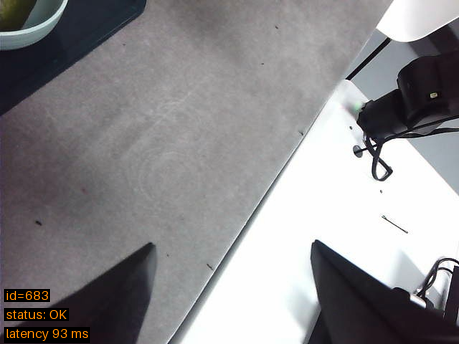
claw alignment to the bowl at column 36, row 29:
15.8 cm to the left / 8.7 cm up
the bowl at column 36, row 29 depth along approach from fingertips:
17.6 cm
